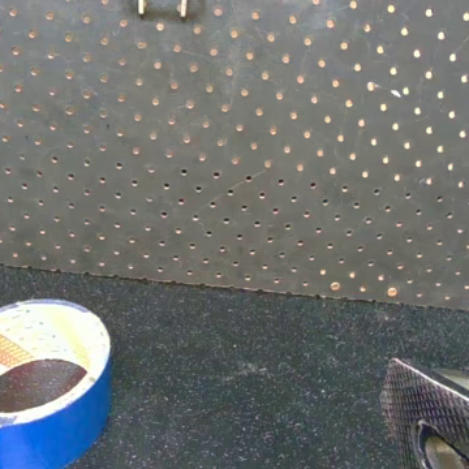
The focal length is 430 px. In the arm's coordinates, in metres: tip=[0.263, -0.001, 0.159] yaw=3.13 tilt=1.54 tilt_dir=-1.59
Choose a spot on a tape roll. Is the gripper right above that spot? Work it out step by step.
Tape roll: at (28, 378)
Going straight down, the gripper lands: below the image
Error right in the image ≈ -0.092 m
Error up in the image ≈ 0.122 m
Image right, in the arm's axes = (cos(yaw), sin(yaw)) = (cos(3.13), sin(3.13)) = (-1.000, 0.012)
Image up, in the arm's axes = (-sin(yaw), cos(yaw)) = (-0.012, -1.000)
Move = error right · image right + error up · image up = -0.092 · (-1.000, 0.012) + 0.122 · (-0.012, -1.000) = (0.091, -0.123) m
Target = tip + move = (0.263, -0.001) + (0.091, -0.123) = (0.354, -0.124) m
Length of the move = √(0.091² + (-0.123)²) = 0.153 m
Lined up (within 0.02 m)? 0.153 ≥ 0.02, so no
